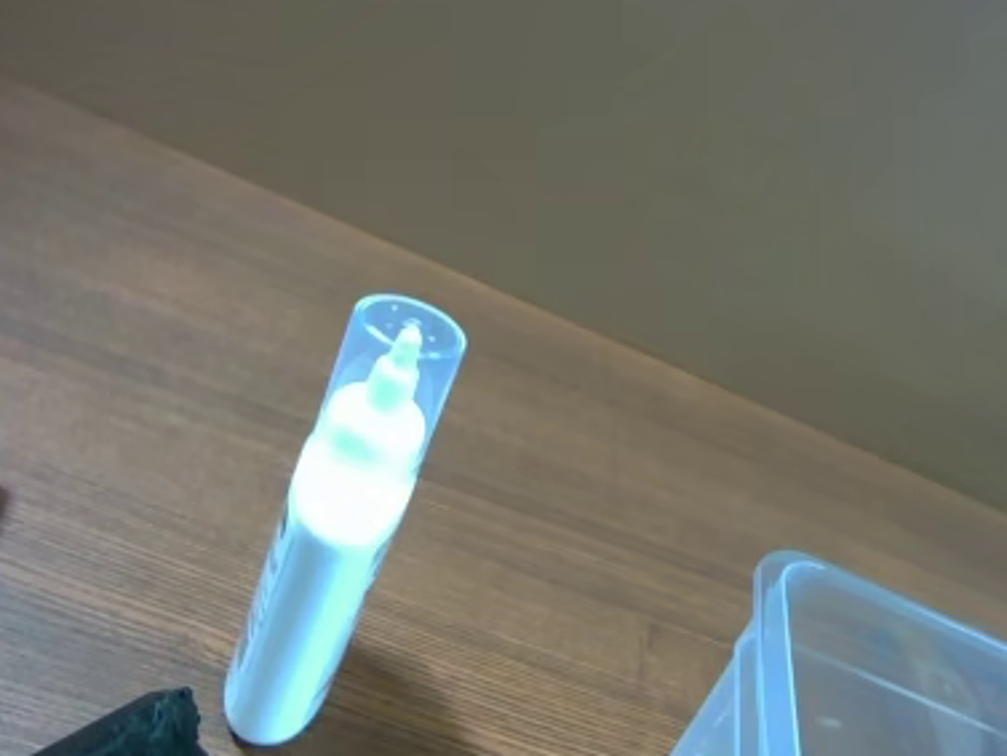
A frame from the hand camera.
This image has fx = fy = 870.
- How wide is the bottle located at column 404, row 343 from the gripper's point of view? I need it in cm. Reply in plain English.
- 2.6 centimetres, roughly.
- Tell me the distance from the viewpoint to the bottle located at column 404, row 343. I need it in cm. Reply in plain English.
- 22.2 centimetres or so.
